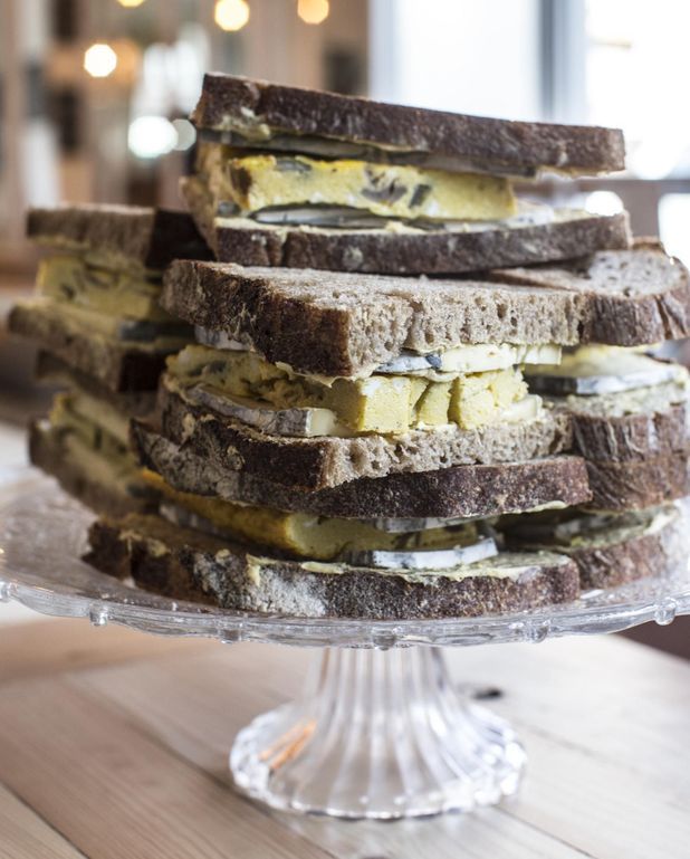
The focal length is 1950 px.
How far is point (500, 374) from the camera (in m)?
0.617
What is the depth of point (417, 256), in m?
0.670
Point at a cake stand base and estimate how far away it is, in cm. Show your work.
Location: (377, 741)
Edges: (232, 747), (516, 738)
Size in the image = √((516 - 232)² + (747 - 738)²) = 284 px
Actual size ≈ 9.5 cm
Distance from the camera = focal length × actual size / size in the image = 1950 × 9.5 / 284 = 65.2 cm
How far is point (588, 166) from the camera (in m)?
0.692
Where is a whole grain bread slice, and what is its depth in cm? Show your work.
Location: (320, 583)
Edges: (86, 556), (575, 597)
Size in the image = √((575 - 86)² + (597 - 556)²) = 491 px
Actual size ≈ 15.3 cm
Distance from the camera = focal length × actual size / size in the image = 1950 × 15.3 / 491 = 60.8 cm
